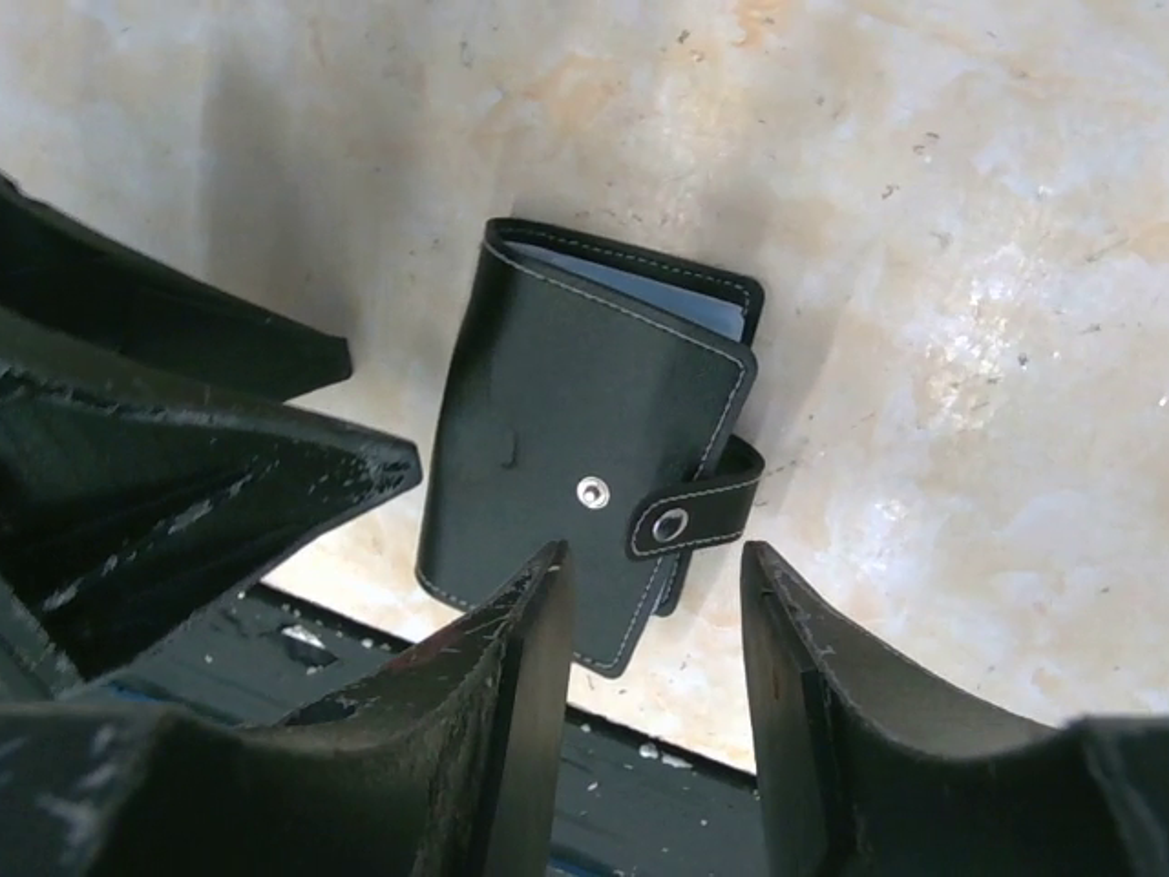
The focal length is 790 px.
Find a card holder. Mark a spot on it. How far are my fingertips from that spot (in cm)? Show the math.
Where the fingertips would meet: pixel (657, 553), depth ≈ 14.9 cm
Card holder: pixel (589, 455), depth ≈ 20.0 cm
Forward = object depth − fingertip depth = 20.0 − 14.9 = 5.1 cm
Right of the fingertips ≈ -1.9 cm
Down from the fingertips ≈ -1.7 cm
Distance = √(forward² + right² + down²) = √(5.1² + (-1.9)² + (-1.7)²) = 5.7 cm
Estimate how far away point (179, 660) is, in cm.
27.8
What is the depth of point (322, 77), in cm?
20.0
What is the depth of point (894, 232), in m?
0.194
